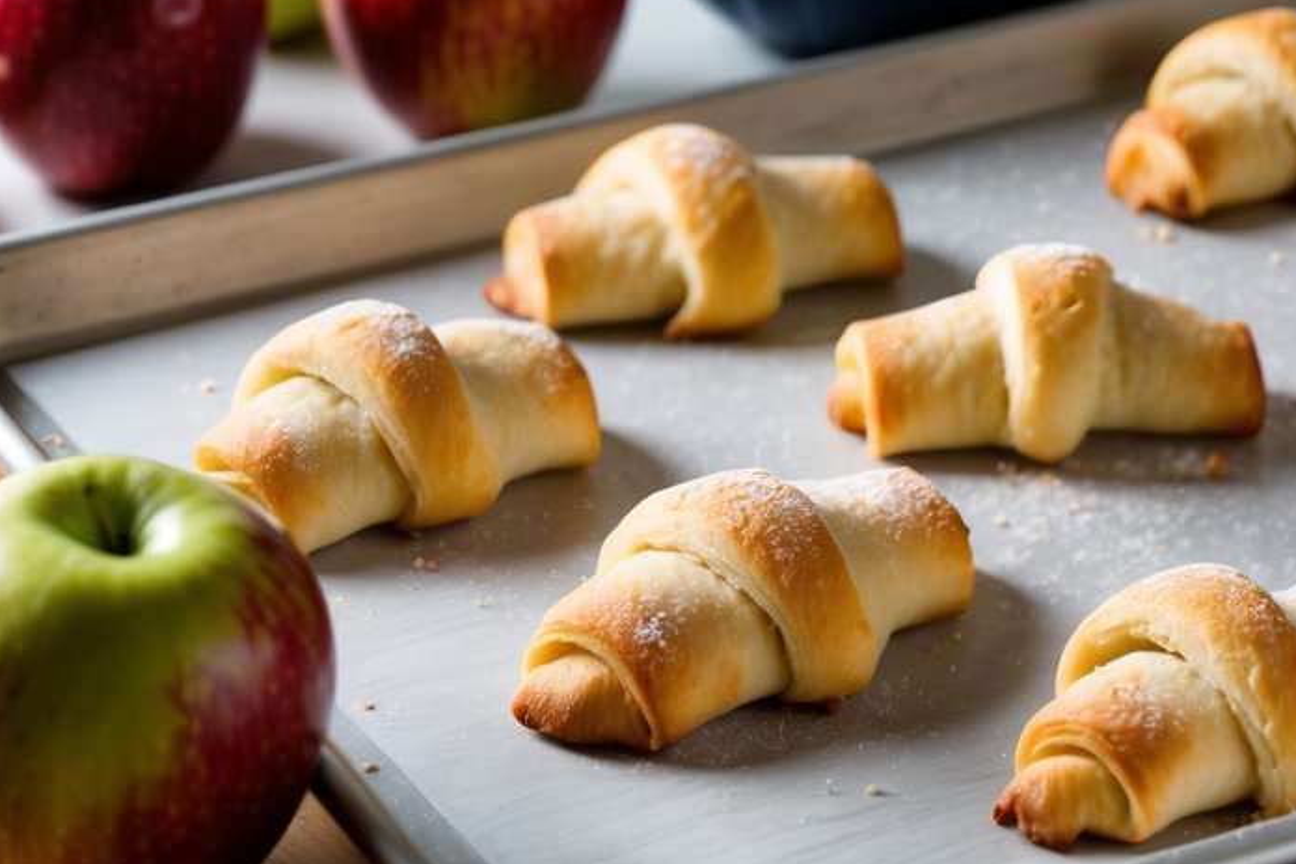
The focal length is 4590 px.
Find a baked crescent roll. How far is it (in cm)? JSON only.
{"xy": [743, 602], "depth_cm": 98.8}
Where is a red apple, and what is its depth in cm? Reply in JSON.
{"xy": [110, 25], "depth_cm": 117.8}
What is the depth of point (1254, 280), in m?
1.159
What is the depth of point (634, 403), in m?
1.109
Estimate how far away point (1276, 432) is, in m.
1.093
